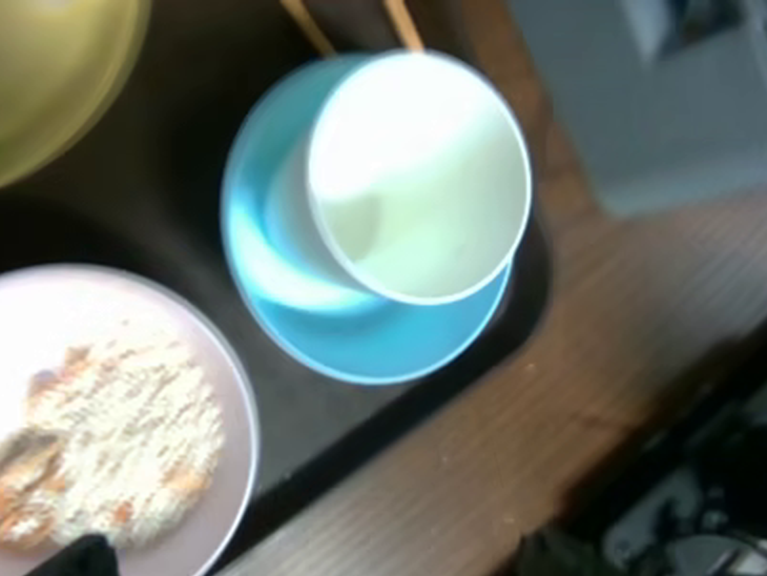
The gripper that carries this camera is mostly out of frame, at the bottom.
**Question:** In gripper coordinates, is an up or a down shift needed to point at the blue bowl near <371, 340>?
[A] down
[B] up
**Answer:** A

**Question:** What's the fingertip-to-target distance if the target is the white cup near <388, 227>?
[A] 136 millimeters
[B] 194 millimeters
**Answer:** B

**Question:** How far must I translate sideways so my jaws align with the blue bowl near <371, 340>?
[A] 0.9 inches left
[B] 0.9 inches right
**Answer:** B

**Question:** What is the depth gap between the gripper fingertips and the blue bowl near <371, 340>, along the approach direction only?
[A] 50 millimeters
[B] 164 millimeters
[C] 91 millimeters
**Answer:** B

